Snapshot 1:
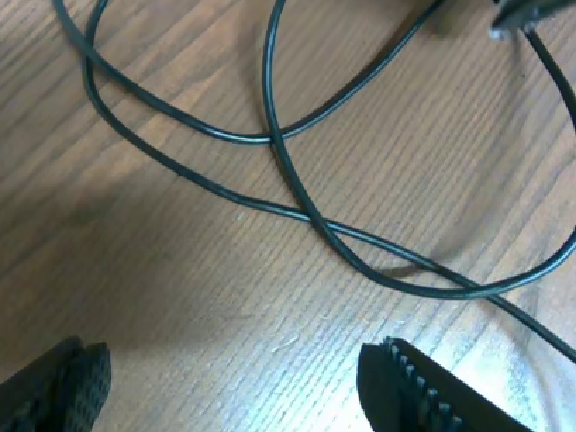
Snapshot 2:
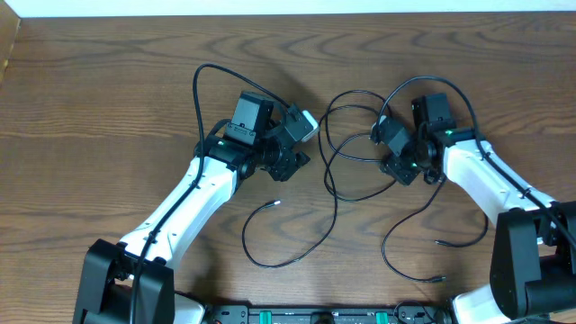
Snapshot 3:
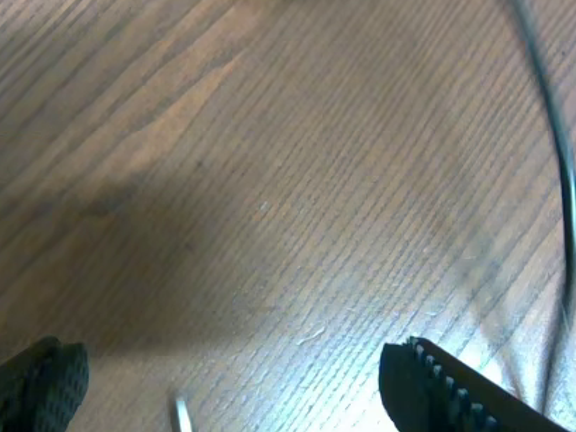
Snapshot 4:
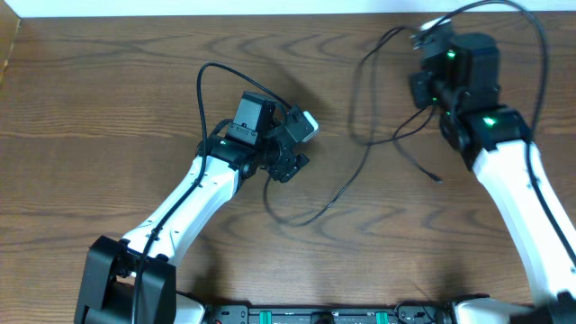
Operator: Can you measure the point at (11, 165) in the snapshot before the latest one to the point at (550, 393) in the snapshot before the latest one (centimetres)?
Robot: 26.4 centimetres
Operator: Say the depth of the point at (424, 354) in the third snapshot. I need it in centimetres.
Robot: 9.1 centimetres
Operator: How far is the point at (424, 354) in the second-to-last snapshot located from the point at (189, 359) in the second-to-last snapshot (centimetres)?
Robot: 13.3 centimetres
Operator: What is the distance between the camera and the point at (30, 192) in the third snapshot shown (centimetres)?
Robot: 20.3 centimetres
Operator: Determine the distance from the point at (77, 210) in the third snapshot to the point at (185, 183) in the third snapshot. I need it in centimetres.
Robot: 5.2 centimetres
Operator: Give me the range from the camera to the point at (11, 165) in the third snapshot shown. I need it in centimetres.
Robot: 20.4 centimetres
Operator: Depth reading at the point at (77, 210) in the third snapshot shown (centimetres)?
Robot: 20.4 centimetres
